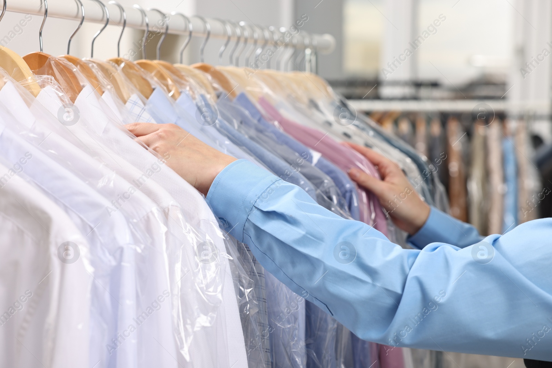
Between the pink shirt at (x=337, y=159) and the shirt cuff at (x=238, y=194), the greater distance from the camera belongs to the pink shirt.
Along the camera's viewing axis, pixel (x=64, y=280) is 0.911 m out.
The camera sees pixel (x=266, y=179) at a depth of 1.088 m.
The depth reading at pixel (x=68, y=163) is 0.987 m.
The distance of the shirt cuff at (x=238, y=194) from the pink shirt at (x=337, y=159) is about 0.378 m.
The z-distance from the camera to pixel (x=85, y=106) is 1.123 m.
